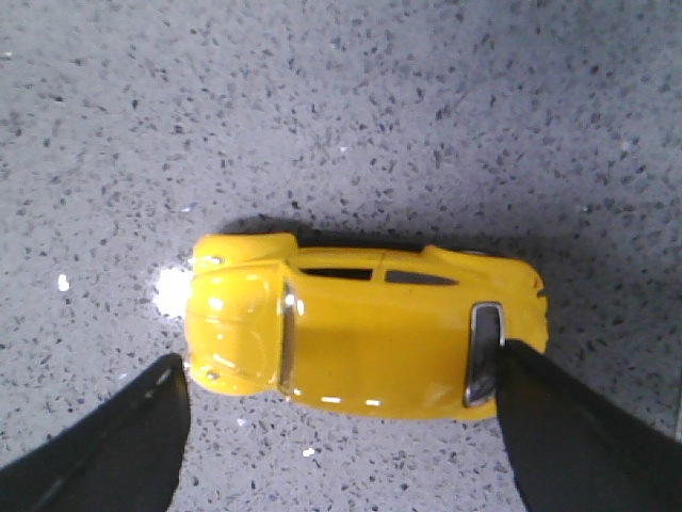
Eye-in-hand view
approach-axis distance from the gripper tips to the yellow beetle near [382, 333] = 1.4 cm
